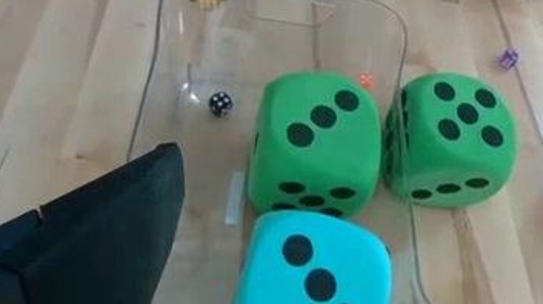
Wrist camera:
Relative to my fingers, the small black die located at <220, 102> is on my left.
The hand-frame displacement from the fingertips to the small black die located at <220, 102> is 9.7 cm to the left, 9.1 cm down and 26.6 cm forward.
